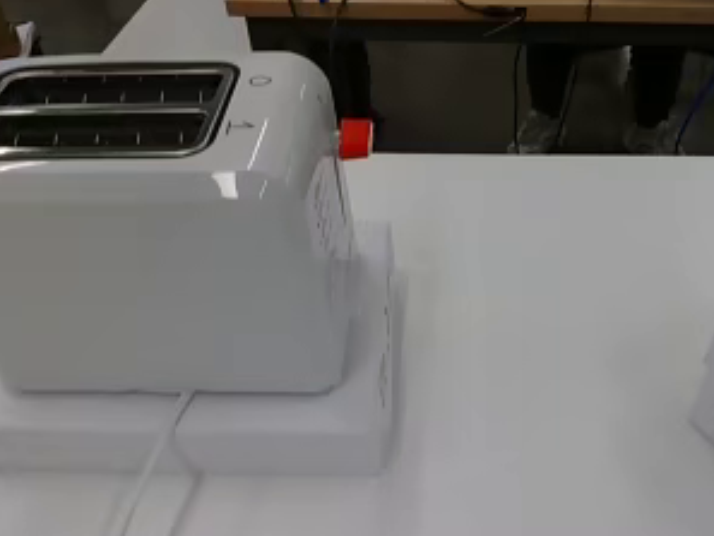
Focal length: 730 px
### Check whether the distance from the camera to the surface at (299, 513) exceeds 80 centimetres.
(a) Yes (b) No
b

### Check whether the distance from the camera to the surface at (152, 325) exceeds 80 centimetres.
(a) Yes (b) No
b

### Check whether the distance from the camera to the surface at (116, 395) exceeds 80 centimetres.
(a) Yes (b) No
b

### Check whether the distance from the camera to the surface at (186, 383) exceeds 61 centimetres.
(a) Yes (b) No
b

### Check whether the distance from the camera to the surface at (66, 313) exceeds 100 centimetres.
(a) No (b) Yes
a

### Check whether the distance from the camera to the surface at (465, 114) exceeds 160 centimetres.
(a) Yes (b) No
a

